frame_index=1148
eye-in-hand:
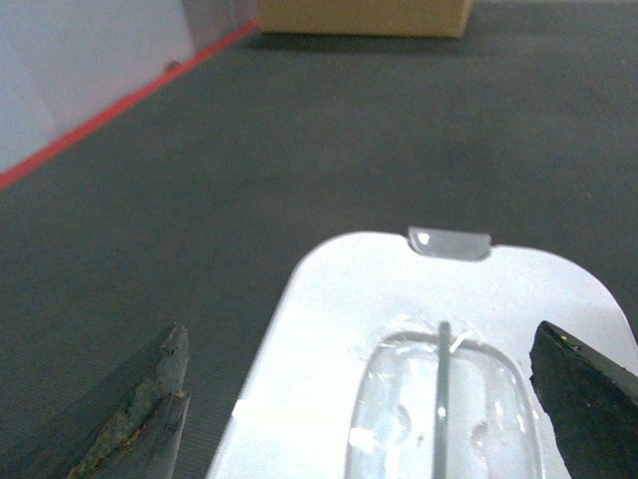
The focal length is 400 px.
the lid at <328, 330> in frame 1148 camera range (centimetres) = 27.2
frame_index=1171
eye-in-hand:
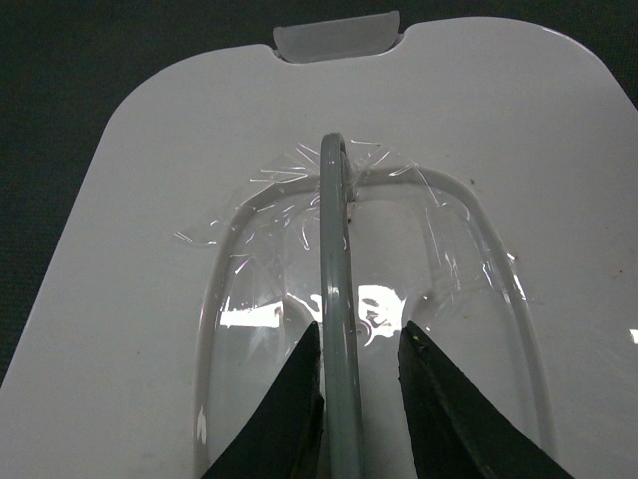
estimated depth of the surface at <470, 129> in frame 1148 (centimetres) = 51.7
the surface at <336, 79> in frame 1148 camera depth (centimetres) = 69.2
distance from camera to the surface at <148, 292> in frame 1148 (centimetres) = 33.2
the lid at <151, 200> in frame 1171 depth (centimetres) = 16.0
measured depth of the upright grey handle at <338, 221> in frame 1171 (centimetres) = 10.2
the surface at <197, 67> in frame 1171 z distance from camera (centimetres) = 21.4
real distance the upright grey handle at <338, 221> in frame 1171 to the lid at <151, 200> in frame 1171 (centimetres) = 9.4
